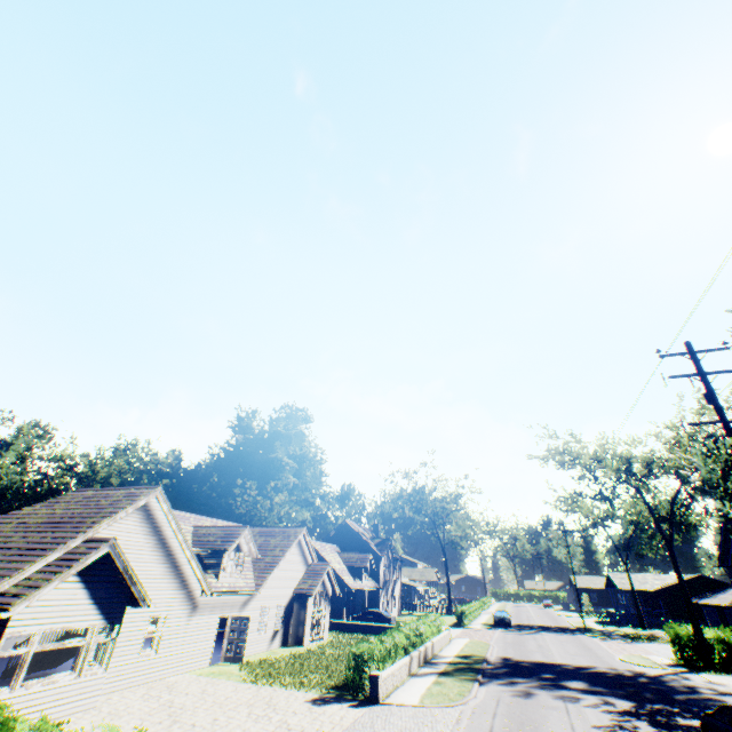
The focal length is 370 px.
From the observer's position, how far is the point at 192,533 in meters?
23.8

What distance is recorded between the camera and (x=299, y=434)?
79375 mm

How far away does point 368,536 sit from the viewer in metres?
51.7

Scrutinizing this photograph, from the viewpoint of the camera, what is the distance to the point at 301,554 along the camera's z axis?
29547 mm

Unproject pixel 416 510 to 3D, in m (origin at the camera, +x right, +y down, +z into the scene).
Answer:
(8.71, 24.77, 62.66)

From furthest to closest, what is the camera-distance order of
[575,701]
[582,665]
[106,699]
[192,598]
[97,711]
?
[582,665], [192,598], [575,701], [106,699], [97,711]

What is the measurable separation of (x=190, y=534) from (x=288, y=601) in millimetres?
9297

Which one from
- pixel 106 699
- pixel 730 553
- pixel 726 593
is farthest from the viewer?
pixel 726 593

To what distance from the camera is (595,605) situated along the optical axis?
7606 cm

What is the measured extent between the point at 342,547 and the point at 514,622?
24817mm

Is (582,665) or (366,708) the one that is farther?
(582,665)

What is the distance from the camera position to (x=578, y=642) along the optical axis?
111 feet

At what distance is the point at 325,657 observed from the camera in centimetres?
2286

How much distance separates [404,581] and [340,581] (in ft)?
109

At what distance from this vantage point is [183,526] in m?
23.7

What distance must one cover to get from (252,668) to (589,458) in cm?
3143

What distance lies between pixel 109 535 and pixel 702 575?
2859 inches

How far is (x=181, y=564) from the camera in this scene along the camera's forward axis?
18703mm

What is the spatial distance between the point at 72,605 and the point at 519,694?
19159mm

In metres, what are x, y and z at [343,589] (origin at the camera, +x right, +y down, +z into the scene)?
(-2.29, 22.95, 37.56)

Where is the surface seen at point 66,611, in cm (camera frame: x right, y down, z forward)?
(-1039, 853, 1272)

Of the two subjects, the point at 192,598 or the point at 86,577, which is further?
the point at 192,598

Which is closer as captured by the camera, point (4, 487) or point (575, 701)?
point (575, 701)
